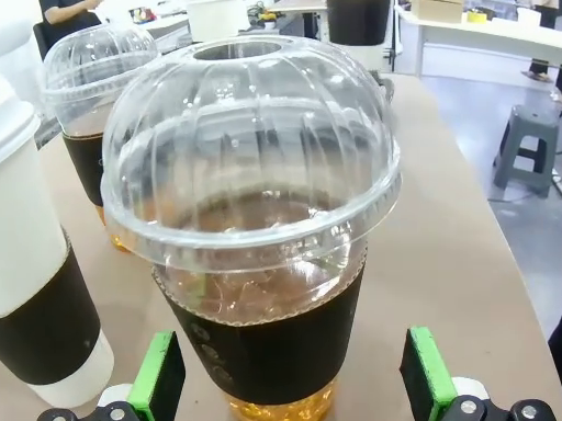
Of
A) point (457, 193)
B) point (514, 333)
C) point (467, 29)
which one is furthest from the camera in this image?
point (467, 29)

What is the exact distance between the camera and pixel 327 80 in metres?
0.09

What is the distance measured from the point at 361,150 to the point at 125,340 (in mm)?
217

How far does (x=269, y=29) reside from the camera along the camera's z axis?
2.09m

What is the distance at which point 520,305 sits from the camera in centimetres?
23.8

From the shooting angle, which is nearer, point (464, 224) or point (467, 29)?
point (464, 224)

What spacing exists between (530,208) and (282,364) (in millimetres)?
2100

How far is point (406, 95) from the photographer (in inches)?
23.41

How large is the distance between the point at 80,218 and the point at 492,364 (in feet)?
1.24

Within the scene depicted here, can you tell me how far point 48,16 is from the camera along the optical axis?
211.8 centimetres

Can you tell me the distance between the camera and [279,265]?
3.52 inches

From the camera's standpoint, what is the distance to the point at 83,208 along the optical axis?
381 mm

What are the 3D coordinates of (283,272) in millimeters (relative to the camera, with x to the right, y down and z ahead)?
(1, 16, 100)

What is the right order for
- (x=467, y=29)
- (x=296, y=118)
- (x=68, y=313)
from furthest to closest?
1. (x=467, y=29)
2. (x=68, y=313)
3. (x=296, y=118)

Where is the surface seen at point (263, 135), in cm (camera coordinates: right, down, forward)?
(-0.4, -1.6, 8.6)

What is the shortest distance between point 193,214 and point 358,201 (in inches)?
1.51

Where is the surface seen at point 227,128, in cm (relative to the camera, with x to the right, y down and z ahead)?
(-1.2, -1.8, 8.6)

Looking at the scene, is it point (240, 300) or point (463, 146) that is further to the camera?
point (463, 146)

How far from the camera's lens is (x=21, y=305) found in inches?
5.82

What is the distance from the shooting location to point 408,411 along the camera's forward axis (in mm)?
187

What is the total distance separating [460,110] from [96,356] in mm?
3268

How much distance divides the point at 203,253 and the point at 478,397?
0.256 feet

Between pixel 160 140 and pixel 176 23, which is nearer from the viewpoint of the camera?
pixel 160 140
